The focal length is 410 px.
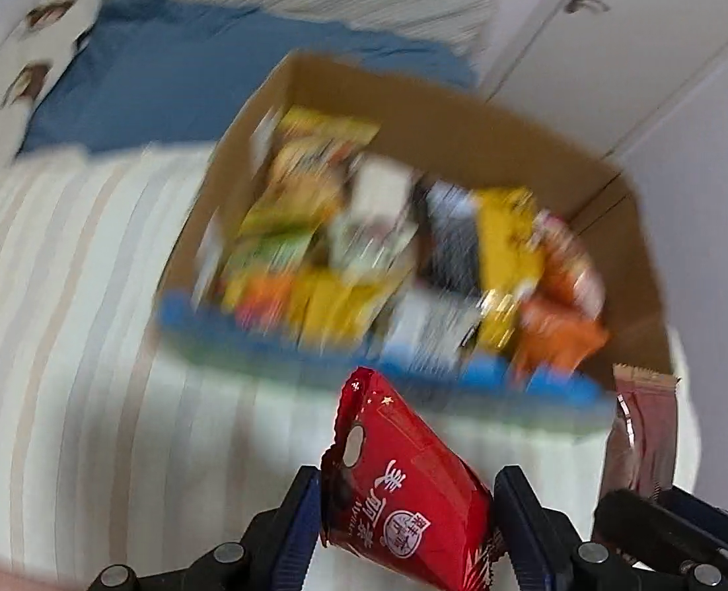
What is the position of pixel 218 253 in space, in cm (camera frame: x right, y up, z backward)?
(-10.3, 3.3, -27.5)

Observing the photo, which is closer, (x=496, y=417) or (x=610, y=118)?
(x=496, y=417)

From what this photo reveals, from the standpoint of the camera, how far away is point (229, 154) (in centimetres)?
25.9

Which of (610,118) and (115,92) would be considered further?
(610,118)

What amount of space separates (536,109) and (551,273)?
1.59 m

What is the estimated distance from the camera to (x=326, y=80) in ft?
1.05

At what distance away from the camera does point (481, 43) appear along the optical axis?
4.135 ft

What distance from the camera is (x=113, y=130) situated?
75.9 centimetres

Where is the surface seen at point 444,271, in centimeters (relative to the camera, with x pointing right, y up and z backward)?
(6.3, 1.9, -31.4)

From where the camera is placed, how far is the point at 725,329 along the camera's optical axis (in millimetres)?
1163

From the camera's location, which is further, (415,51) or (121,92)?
(415,51)

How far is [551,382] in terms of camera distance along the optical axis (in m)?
0.21

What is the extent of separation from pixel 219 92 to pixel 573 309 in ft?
3.09

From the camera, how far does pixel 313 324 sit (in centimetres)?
26.8

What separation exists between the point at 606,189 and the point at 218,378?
38.3 centimetres

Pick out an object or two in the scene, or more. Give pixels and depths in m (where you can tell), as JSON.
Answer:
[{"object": "cardboard box", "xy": [623, 210], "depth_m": 0.317}, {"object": "brown packet", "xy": [643, 428], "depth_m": 0.140}, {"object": "cream striped bedspread", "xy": [74, 315], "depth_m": 0.254}, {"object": "patterned cloth", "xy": [9, 84]}, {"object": "red snack packet", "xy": [405, 501], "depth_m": 0.099}, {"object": "blue blanket", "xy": [174, 65], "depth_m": 0.897}]

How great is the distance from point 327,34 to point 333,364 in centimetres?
126.6

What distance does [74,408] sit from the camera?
227 mm
